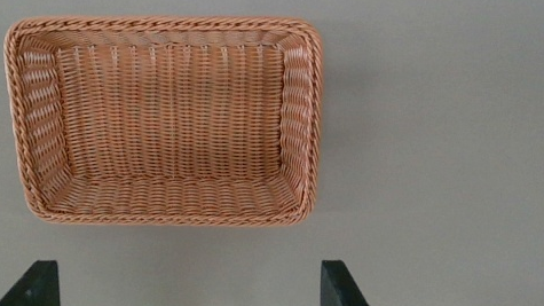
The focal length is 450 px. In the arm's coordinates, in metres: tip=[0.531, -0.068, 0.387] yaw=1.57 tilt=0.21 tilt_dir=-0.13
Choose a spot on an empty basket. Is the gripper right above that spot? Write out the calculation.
Empty basket: at (158, 28)
Where the gripper would land: (218, 61)
Error right in the image ≈ -0.061 m
Error up in the image ≈ 0.048 m
Image right, in the arm's axes = (cos(yaw), sin(yaw)) = (cos(1.57), sin(1.57)) = (0.001, 1.000)
Image up, in the arm's axes = (-sin(yaw), cos(yaw)) = (-1.000, 0.001)
Move = error right · image right + error up · image up = -0.061 · (0.001, 1.000) + 0.048 · (-1.000, 0.001) = (-0.048, -0.061) m
Goal = tip + move = (0.531, -0.068) + (-0.048, -0.061) = (0.483, -0.129) m
Length of the move = √((-0.048)² + (-0.061)²) = 0.078 m
Lined up (within 0.02 m)? 0.078 ≥ 0.02, so no
